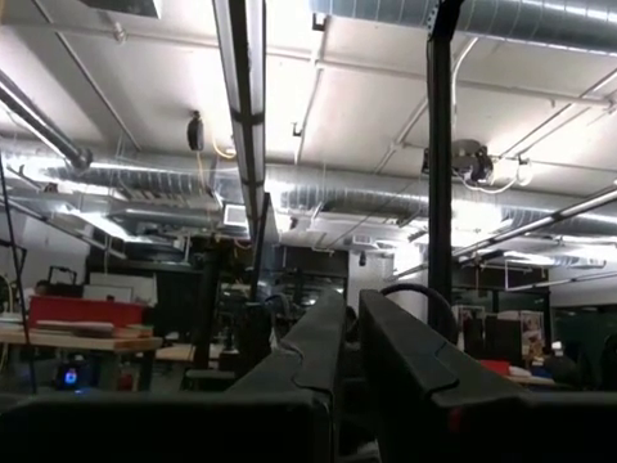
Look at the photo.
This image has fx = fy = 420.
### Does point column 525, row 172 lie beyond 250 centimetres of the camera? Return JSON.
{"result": true}

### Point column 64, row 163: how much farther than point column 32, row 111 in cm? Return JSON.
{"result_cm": 74}

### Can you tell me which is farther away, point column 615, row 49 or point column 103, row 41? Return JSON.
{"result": "point column 103, row 41"}

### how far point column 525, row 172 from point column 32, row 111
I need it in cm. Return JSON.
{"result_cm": 464}

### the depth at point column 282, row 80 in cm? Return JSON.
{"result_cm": 325}

